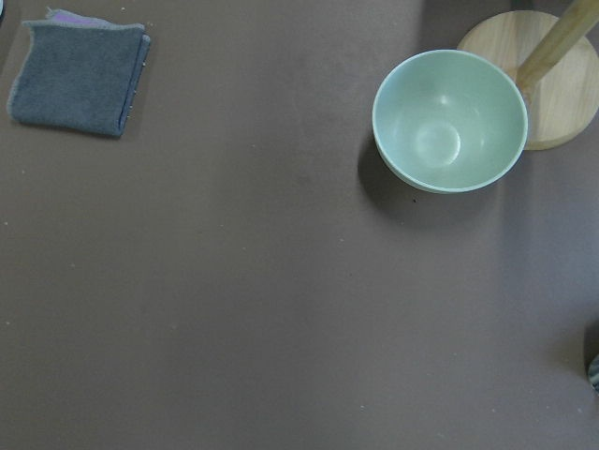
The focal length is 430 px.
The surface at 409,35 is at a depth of 46.0 cm.
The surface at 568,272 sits 40.4 cm from the camera.
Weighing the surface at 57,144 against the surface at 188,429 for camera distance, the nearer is the surface at 188,429.
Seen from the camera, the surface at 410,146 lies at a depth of 42.2 cm.
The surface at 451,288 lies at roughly 40.5 cm from the camera.
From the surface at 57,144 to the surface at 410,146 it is 36.2 cm.
